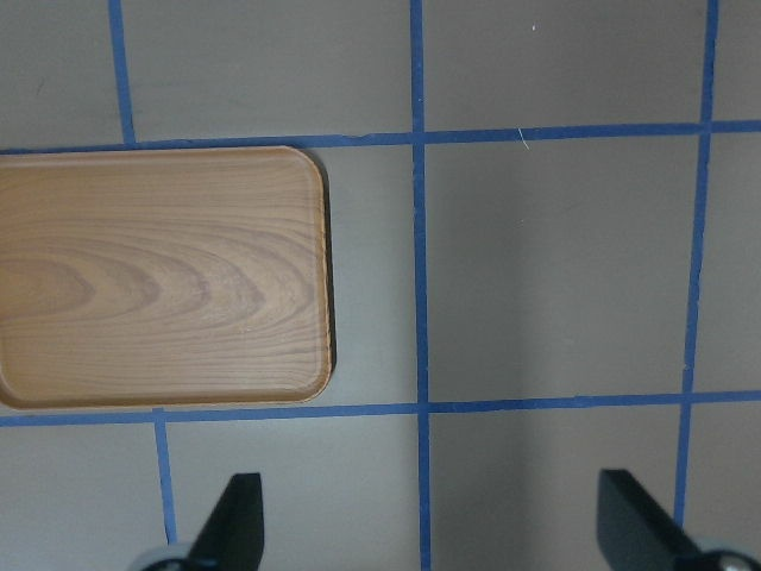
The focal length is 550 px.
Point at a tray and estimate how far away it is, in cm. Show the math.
Position in the image: (164, 276)
Edges: (161, 151), (167, 402)
Span in the image = sqrt((167 - 161)^2 + (402 - 151)^2) = 251 px
True span ≈ 22.1 cm
Distance from the camera = focal length * true span / span in the image = 550 * 22.1 / 251 = 48.4 cm
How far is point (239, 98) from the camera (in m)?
0.455
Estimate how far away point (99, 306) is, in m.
0.483
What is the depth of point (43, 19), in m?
0.444
